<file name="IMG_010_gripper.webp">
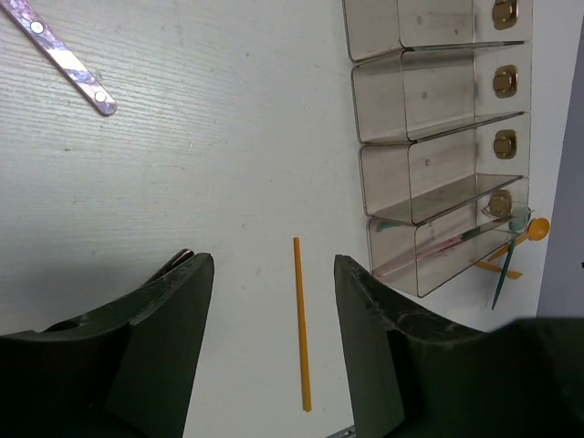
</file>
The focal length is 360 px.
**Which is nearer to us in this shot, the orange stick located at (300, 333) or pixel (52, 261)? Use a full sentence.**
Comparing how far the orange stick located at (300, 333) and pixel (52, 261) are from the camera, the nearer is pixel (52, 261).

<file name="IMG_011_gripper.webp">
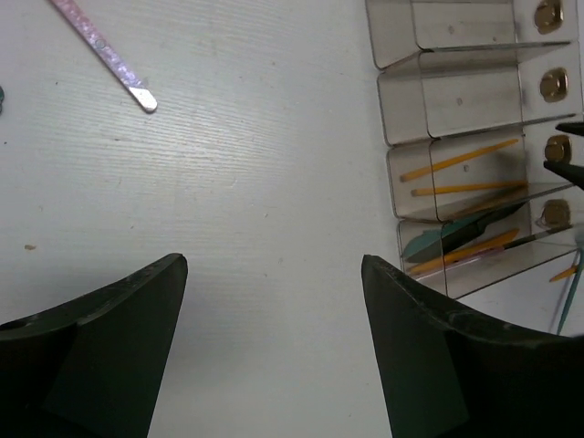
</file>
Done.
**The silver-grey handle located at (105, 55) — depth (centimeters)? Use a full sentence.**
Measured from the camera, the silver-grey handle located at (105, 55) is 27.0 cm away.

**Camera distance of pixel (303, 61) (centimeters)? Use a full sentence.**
Measured from the camera, pixel (303, 61) is 33.6 cm away.

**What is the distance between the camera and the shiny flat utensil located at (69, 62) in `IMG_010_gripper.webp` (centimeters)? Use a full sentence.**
Along the camera's viewing axis, the shiny flat utensil located at (69, 62) in `IMG_010_gripper.webp` is 21.5 cm out.

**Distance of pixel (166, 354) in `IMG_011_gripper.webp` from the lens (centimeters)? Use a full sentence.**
Pixel (166, 354) in `IMG_011_gripper.webp` sits 12.7 cm from the camera.

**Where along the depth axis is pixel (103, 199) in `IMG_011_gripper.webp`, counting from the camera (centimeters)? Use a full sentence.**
From the look of it, pixel (103, 199) in `IMG_011_gripper.webp` is 27.8 cm from the camera.

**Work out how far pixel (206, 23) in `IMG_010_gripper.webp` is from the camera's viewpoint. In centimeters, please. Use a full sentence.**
Pixel (206, 23) in `IMG_010_gripper.webp` appears at a camera distance of 26.3 cm.

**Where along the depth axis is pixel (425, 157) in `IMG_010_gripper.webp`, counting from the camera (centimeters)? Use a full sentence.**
The estimated depth of pixel (425, 157) in `IMG_010_gripper.webp` from the camera is 43.1 cm.

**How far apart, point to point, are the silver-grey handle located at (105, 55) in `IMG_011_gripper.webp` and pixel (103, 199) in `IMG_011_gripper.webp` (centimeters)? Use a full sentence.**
Taking depth into account, the silver-grey handle located at (105, 55) in `IMG_011_gripper.webp` and pixel (103, 199) in `IMG_011_gripper.webp` are 11.0 cm apart.

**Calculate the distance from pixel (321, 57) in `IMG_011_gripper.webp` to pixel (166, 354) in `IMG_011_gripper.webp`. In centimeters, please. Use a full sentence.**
As the crow flies, pixel (321, 57) in `IMG_011_gripper.webp` to pixel (166, 354) in `IMG_011_gripper.webp` is 30.9 cm.

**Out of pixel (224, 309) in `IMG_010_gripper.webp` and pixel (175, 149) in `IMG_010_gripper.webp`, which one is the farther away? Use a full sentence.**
Ranking pixel (224, 309) in `IMG_010_gripper.webp` and pixel (175, 149) in `IMG_010_gripper.webp` by depth, the farther comes out as pixel (224, 309) in `IMG_010_gripper.webp`.

